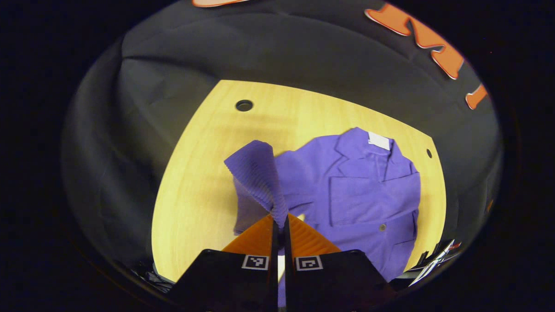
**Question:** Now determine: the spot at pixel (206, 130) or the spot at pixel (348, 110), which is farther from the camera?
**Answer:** the spot at pixel (348, 110)

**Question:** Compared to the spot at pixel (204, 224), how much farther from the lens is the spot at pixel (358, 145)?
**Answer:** around 14.3 cm

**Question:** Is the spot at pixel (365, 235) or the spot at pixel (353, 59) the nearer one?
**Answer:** the spot at pixel (365, 235)

